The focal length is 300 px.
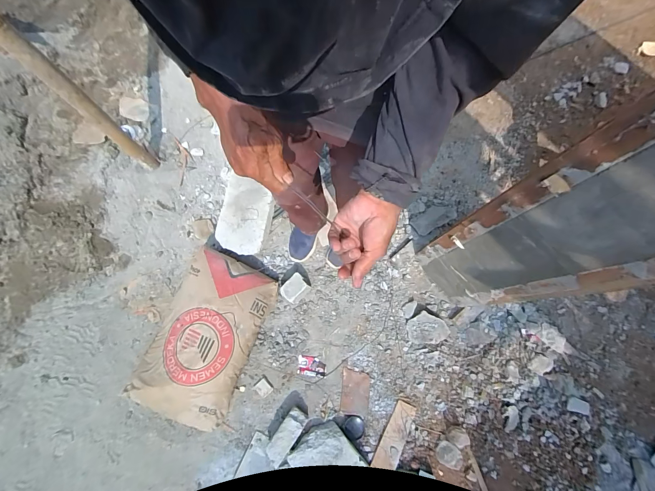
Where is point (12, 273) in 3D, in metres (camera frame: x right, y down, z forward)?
(-1.172, 0.103, 1.106)

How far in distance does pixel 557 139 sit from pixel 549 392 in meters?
1.06

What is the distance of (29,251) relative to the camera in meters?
1.13

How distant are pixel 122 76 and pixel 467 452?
2163 mm

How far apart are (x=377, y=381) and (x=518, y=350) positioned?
0.57m

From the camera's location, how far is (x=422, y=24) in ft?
0.67

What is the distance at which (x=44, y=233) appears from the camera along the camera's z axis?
3.764 ft

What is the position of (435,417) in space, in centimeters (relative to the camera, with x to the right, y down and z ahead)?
(39.9, 63.2, 109.6)

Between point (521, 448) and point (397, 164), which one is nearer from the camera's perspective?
point (397, 164)

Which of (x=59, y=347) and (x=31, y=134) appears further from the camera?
(x=31, y=134)

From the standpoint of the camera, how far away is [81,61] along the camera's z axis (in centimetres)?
137.9

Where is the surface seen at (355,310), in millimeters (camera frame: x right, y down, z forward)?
(111, 260, 1193)

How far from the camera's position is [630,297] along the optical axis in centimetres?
117.6

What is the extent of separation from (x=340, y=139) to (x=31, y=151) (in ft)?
4.40

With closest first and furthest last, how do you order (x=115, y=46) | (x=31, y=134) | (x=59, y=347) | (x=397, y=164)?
(x=397, y=164) → (x=59, y=347) → (x=31, y=134) → (x=115, y=46)

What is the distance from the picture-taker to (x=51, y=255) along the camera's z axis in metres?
1.14

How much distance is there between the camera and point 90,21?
1492 millimetres

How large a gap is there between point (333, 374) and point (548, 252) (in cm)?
81.2

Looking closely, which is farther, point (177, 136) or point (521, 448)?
point (177, 136)

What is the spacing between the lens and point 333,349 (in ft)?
3.78

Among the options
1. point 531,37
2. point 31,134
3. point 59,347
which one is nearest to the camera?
point 531,37

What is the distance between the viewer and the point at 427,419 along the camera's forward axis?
1.09m

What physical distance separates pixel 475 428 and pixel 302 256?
913 millimetres
